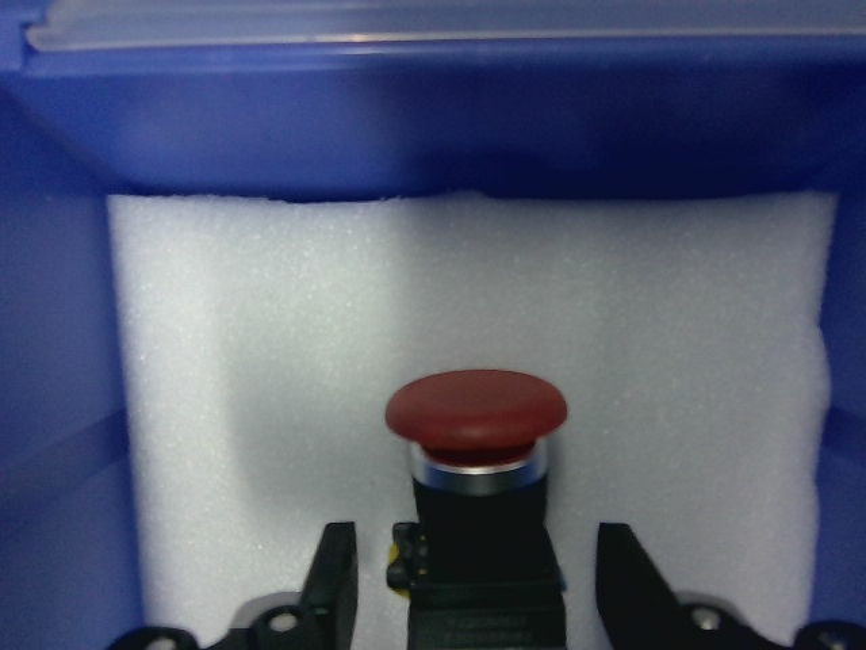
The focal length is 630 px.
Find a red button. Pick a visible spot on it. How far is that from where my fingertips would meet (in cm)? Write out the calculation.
Where the fingertips would meet: pixel (485, 552), depth ≈ 16.0 cm
Red button: pixel (467, 416), depth ≈ 12.1 cm
Forward = object depth − fingertip depth = 12.1 − 16.0 = -3.9 cm
Right of the fingertips ≈ -0.6 cm
Down from the fingertips ≈ -4.0 cm
Distance = √(forward² + right² + down²) = √((-3.9)² + (-0.6)² + (-4.0)²) = 5.6 cm
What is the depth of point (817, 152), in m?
0.137
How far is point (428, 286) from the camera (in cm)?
15.2
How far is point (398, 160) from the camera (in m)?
0.139
